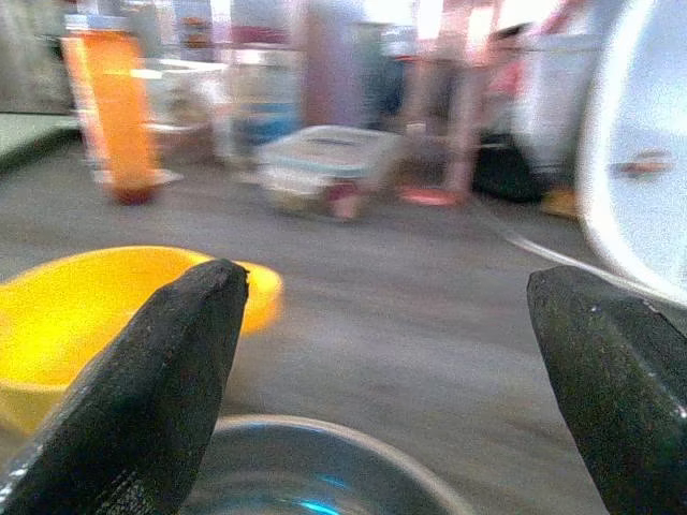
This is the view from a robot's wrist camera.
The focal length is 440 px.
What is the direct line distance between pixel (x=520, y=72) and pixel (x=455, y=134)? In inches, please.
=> 4.6 in
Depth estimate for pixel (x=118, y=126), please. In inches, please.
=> 15.2 in
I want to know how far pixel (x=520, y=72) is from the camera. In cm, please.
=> 47.1 cm
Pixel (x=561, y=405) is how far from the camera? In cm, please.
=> 8.5 cm
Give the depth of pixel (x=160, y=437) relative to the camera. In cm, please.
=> 6.2 cm
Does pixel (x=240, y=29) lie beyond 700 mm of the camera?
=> No
